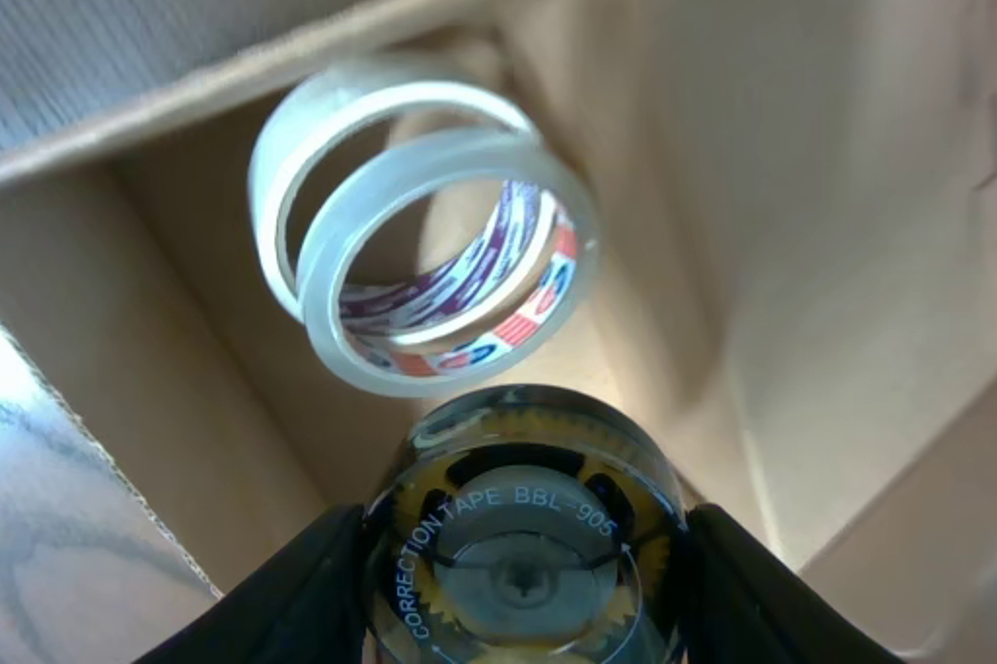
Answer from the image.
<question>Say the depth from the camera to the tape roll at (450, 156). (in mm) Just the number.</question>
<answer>165</answer>
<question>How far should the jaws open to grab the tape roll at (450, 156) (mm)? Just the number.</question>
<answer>90</answer>
